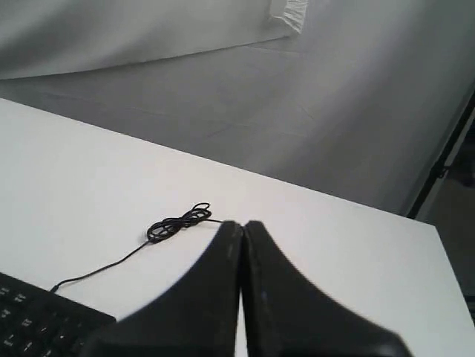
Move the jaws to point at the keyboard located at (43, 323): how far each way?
Left by 18.2 centimeters; down by 18.9 centimeters.

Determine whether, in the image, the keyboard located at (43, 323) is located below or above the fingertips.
Below.

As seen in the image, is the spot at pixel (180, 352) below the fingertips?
Yes.

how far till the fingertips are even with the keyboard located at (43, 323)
17.5 centimeters.

